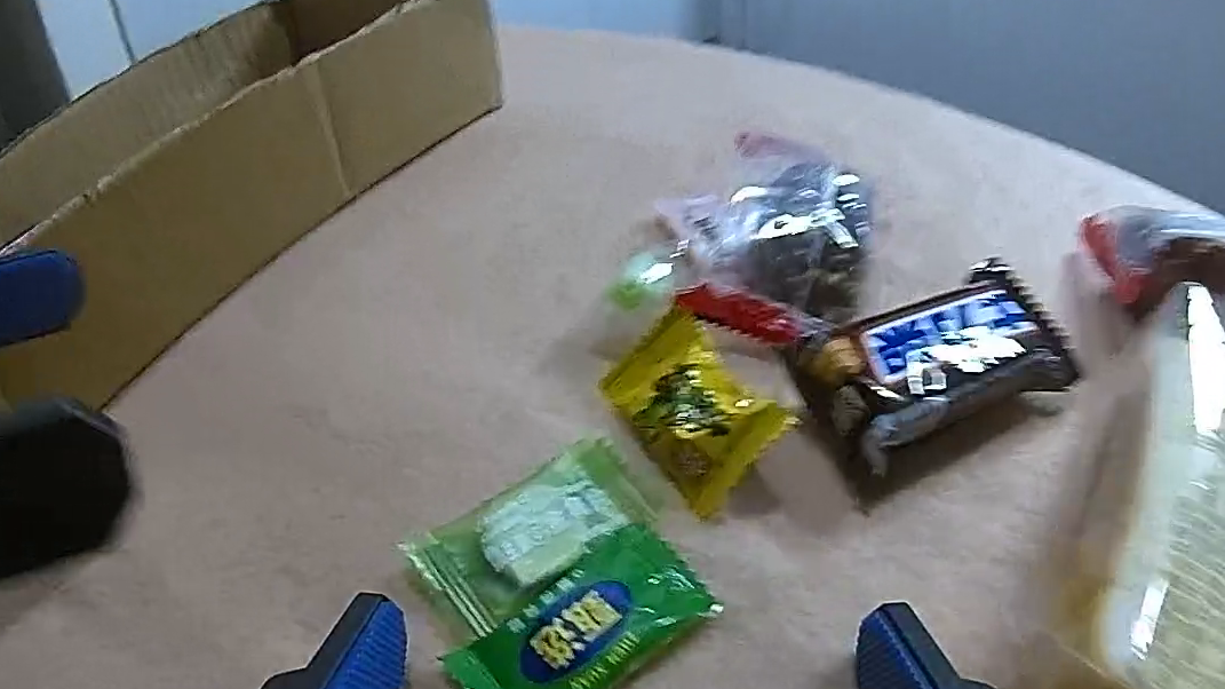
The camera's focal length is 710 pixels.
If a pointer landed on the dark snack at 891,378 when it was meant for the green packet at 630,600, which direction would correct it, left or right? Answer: left
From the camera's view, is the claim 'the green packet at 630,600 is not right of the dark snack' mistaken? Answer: no
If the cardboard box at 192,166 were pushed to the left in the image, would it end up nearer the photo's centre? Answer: no
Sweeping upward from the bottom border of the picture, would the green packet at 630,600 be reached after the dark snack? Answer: no
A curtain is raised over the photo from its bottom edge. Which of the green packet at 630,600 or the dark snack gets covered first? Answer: the green packet
